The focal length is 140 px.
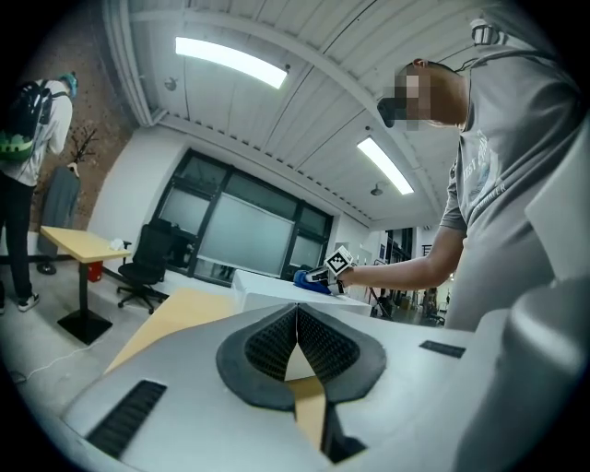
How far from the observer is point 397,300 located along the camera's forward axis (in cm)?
538.1

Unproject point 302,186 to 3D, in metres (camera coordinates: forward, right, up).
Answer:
(2.871, 0.110, 1.044)

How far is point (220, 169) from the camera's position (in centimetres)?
252.3

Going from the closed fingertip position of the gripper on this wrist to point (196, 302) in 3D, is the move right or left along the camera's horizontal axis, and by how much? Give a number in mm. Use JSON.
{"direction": "left", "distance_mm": 564}

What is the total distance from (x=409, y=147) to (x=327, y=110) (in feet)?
3.820

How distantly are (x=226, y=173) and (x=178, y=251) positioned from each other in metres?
1.754

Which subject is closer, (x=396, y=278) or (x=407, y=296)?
(x=396, y=278)

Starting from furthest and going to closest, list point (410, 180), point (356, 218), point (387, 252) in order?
point (387, 252) → point (356, 218) → point (410, 180)

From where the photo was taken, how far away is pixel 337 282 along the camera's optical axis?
47.2 centimetres

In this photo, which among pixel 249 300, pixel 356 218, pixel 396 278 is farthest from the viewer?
pixel 356 218

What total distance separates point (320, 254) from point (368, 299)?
73.62 inches

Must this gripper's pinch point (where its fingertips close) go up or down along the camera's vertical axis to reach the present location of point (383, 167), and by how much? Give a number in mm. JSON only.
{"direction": "up", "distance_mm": 955}

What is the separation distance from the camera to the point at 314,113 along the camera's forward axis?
4.830 ft

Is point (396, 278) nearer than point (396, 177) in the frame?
Yes

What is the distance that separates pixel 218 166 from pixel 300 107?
1.975m

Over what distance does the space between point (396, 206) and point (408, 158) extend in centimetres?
172.0

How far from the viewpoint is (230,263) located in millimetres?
2507

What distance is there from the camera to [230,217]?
8.394 feet

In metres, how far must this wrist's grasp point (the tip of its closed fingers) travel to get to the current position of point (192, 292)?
0.979

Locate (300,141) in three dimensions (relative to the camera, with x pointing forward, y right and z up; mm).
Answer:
(2008, 39, 1527)

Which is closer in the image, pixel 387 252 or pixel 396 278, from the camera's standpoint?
pixel 396 278

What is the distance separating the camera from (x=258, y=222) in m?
2.831

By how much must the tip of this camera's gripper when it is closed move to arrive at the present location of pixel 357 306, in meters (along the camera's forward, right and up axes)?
(0.307, 0.191, -0.185)

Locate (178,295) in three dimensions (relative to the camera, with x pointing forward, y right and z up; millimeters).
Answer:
(608, -671, -338)

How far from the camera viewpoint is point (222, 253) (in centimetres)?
244.7

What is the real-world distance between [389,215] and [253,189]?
3508 mm

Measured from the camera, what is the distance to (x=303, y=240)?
3283 millimetres
